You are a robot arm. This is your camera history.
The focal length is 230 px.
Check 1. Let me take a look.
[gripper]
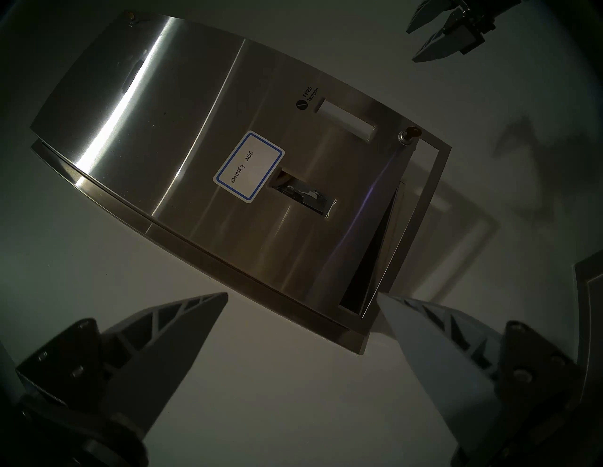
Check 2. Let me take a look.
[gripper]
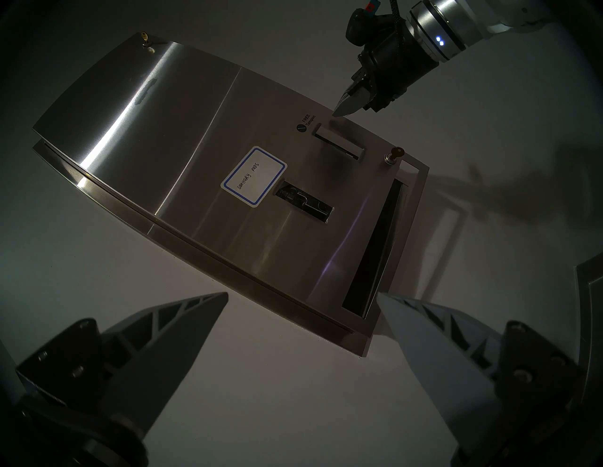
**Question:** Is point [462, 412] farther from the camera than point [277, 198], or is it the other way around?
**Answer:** Point [277, 198]

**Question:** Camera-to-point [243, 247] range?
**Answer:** 29.2 cm

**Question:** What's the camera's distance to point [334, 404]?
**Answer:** 28.4 cm

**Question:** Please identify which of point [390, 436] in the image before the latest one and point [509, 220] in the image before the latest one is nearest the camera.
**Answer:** Point [390, 436] in the image before the latest one

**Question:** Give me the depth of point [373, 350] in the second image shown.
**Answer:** 32.9 cm

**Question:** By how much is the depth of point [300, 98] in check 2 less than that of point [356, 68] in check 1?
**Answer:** 15.5 cm

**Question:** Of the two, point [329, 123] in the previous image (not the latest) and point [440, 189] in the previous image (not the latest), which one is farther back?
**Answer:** Point [440, 189] in the previous image (not the latest)

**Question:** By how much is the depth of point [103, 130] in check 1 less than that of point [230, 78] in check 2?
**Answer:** 8.5 cm

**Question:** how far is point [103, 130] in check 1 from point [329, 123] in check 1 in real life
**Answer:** 33.5 cm

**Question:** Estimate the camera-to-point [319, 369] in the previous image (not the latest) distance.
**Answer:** 30.0 cm

